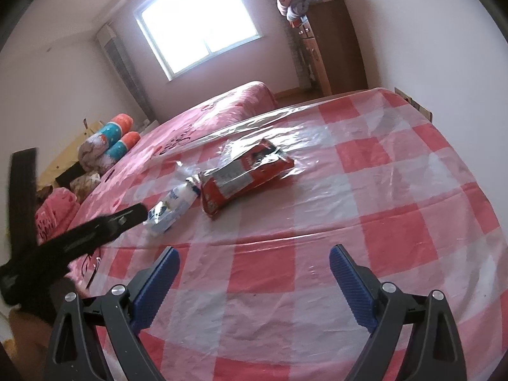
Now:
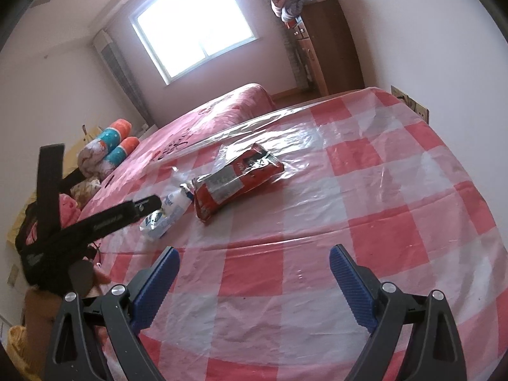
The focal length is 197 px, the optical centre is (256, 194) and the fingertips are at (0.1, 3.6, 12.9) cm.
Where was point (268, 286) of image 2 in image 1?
[279, 282]
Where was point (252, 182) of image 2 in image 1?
[262, 177]
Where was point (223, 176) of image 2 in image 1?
[231, 171]
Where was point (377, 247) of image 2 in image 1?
[388, 243]
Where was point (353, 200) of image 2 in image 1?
[364, 197]
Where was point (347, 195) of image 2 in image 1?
[357, 193]
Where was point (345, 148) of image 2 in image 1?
[355, 146]
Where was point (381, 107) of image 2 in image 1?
[388, 107]
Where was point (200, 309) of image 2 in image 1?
[207, 306]
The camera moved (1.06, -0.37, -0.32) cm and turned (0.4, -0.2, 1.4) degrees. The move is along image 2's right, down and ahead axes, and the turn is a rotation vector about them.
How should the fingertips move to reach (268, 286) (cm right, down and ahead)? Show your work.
In image 1: (279, 282)
Lens distortion: too large to triangulate
Estimated depth: about 14.1 cm
Right of the camera: about 0.9 cm
Down from the camera: about 7.2 cm
From the fingertips = (right, down, depth) - fingertips = (0.9, 7.2, 14.1) - (0.1, 3.6, 12.9) = (0.8, 3.6, 1.2) cm
If I closed now, would that point be between the fingertips? no
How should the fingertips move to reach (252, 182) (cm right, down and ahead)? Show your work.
In image 1: (262, 177)
Lens distortion: small
Without the rotation = (262, 177) rotated by (-0.4, 0.2, -1.4) degrees = (262, 178)
Parallax in x = 262 - 252 = 10 px
Pixels from centre = 262 - 256 = 6 px
Depth = (focal length * move right - pixels from centre * move ahead) / parallax = (197 * 1.06 - 6 * (-0.32)) / 10 = (208.82 - (-1.92)) / 10 = 210.74 / 10 = 21.1 cm
Right of the camera = (x - centre x) * depth / focal length = (252 - 256) * 21.1 / 197 = -0.4 cm
Down from the camera = (y - centre y) * depth / focal length = (182 - 194) * 21.1 / 197 = -1.3 cm
From the fingertips = (right, down, depth) - fingertips = (-0.4, -1.3, 21.1) - (0.1, 3.6, 12.9) = (-0.5, -4.9, 8.2) cm
If I closed now, would that point be between the fingertips? no
